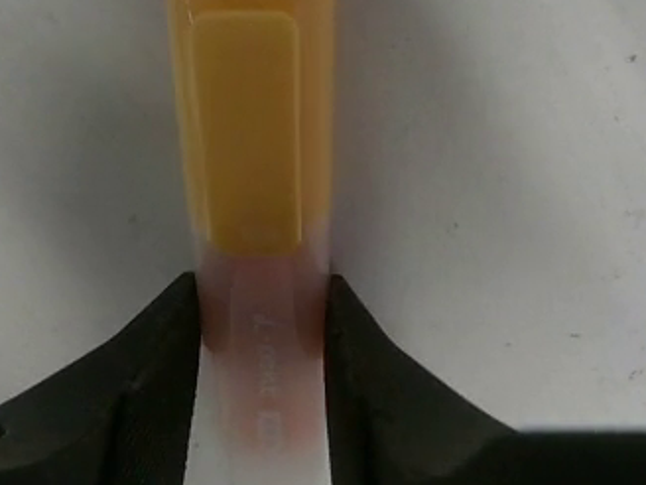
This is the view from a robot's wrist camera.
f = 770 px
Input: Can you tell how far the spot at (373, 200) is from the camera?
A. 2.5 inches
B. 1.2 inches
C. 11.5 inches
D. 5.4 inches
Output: D. 5.4 inches
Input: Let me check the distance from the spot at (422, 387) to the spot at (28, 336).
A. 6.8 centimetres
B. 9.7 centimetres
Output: B. 9.7 centimetres
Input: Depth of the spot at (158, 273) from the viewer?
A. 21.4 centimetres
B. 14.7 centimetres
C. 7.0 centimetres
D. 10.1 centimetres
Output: B. 14.7 centimetres
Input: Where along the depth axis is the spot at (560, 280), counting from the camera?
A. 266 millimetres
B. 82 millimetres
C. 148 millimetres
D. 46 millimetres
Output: C. 148 millimetres
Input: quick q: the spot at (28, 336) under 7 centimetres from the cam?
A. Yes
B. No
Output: B. No
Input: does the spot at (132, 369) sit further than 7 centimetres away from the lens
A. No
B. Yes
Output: B. Yes
